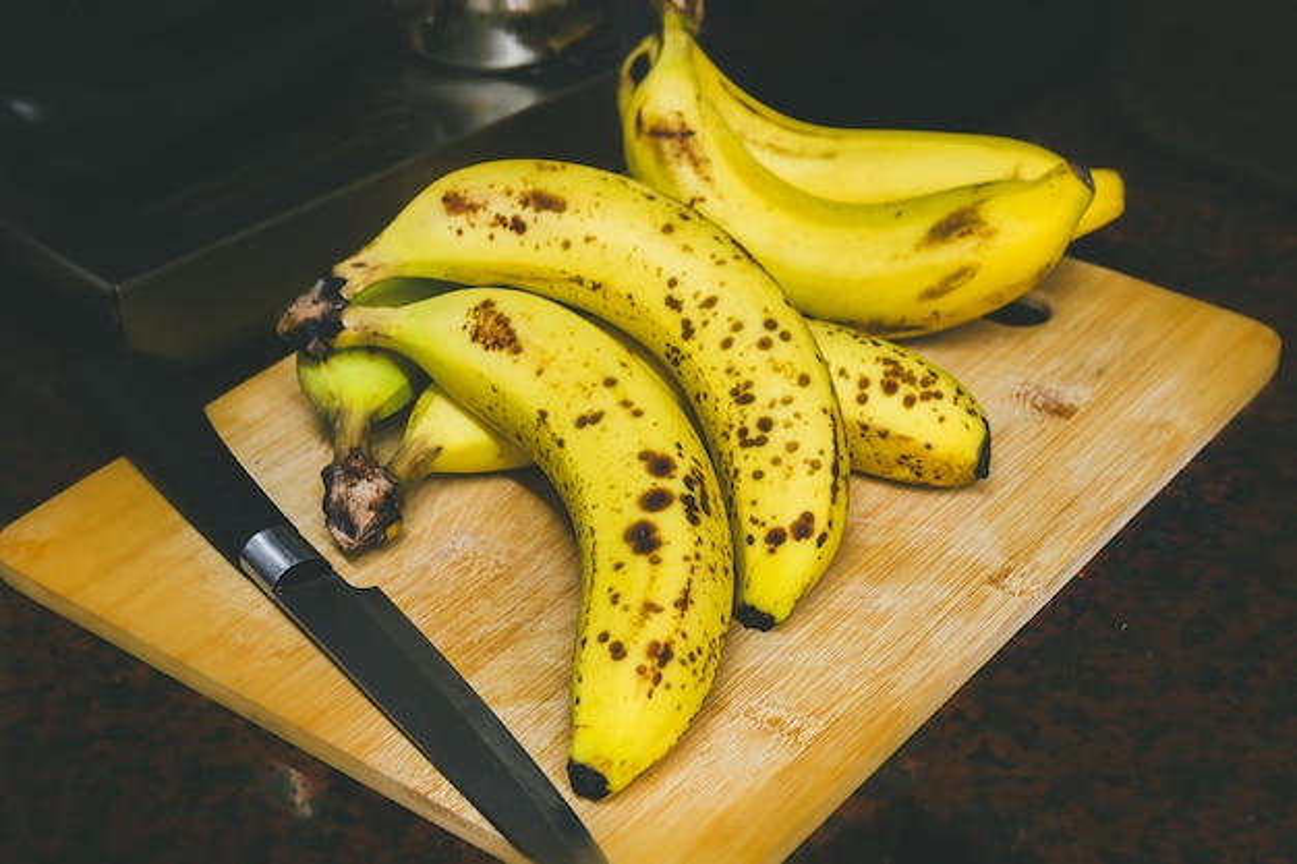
Q: I'm curious how long the banana with brown spots at [873, 407] is.
A: 0.189 meters end to end.
Q: To pick up the banana tip at [313, 315], how wide is it across?
A: Around 0.017 meters across.
Q: For a 0.039 meters opening, is the black knife handle narrow enough? Write 1 for yes and 0 for no.
A: 1
